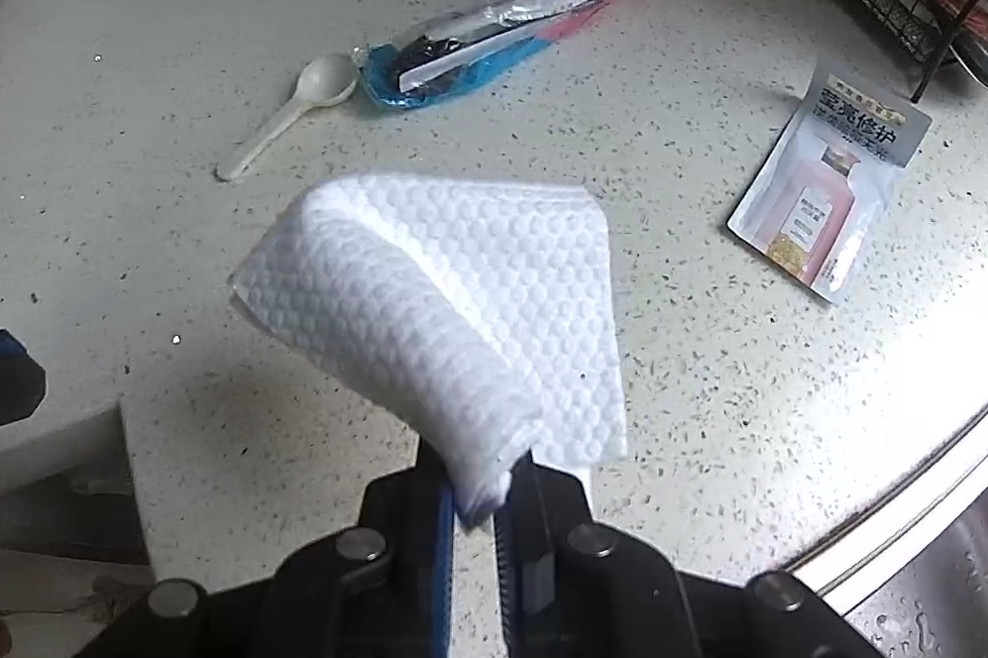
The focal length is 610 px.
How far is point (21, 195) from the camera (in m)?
0.273
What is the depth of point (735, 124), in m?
0.258
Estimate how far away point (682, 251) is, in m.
0.229
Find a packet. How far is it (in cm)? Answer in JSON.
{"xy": [824, 183], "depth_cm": 23.6}
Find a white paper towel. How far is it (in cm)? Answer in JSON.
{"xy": [368, 273], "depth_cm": 10.7}
